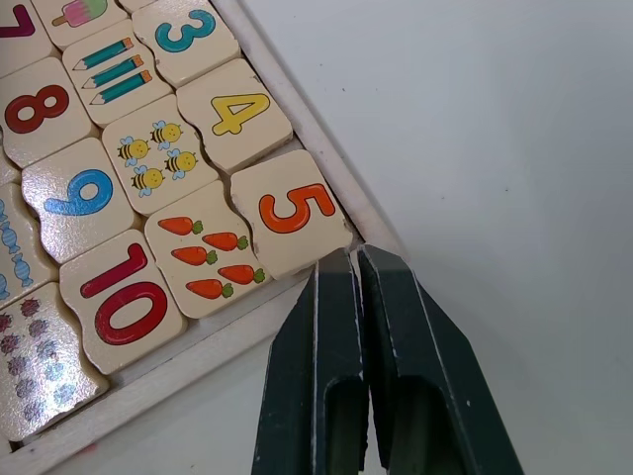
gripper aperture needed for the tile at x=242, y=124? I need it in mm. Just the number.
25

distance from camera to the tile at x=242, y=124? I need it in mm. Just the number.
123

